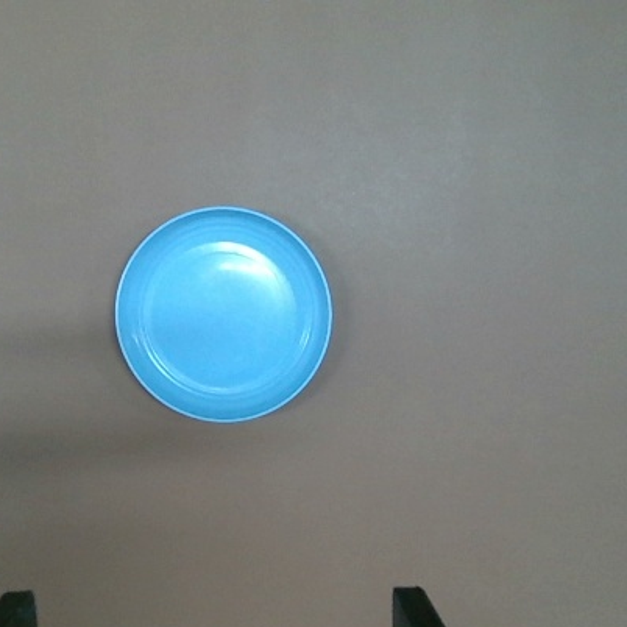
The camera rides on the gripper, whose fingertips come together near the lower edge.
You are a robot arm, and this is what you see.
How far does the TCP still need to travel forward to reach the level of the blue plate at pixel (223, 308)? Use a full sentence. The gripper's remaining advance to be level with the blue plate at pixel (223, 308) is 417 millimeters.
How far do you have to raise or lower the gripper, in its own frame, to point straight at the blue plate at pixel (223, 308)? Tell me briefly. Move the gripper 77 millimeters up.
